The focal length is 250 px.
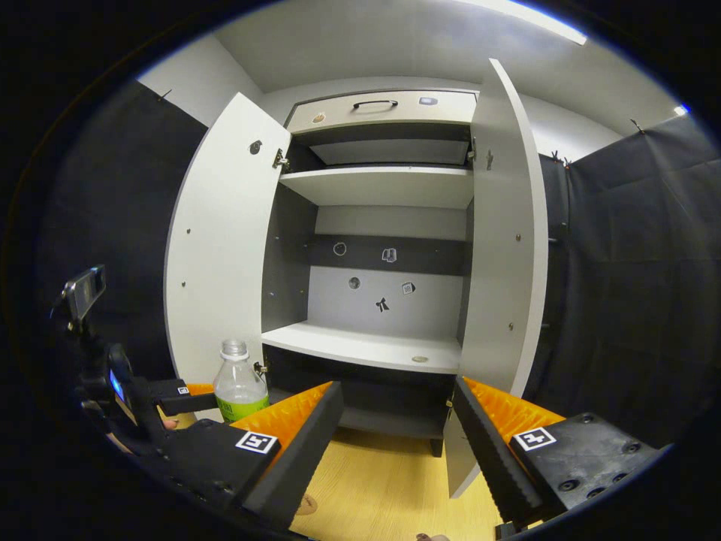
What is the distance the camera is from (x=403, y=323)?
0.684 metres

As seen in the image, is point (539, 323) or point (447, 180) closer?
point (539, 323)

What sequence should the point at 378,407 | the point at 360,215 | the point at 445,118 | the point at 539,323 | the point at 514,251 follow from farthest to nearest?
1. the point at 360,215
2. the point at 378,407
3. the point at 445,118
4. the point at 514,251
5. the point at 539,323

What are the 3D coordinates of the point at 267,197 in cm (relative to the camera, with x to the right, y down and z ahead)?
(-22.5, -19.6, 52.3)

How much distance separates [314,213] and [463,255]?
0.493 metres

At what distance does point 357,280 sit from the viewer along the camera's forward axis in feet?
2.393

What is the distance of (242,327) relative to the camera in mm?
479

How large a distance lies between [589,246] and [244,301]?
51.20 inches

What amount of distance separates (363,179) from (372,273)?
314mm

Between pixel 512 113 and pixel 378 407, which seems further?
pixel 378 407

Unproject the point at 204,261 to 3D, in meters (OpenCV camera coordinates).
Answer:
(-0.288, -0.020, 0.376)

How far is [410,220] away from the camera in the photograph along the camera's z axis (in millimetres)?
698

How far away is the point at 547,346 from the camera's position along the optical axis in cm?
82.0

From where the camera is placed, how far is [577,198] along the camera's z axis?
79.2 centimetres

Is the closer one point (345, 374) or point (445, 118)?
point (445, 118)

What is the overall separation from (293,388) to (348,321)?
0.296 meters

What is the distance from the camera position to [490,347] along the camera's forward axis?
25.1 cm

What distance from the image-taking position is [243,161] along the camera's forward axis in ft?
1.379

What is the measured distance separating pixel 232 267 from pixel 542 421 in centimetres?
52.3

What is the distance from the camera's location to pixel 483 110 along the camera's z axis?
307 mm

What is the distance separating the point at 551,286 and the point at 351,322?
0.905 meters

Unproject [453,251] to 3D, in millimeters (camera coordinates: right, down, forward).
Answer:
(266, -64, 656)

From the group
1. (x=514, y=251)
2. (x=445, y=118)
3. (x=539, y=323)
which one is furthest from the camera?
(x=445, y=118)
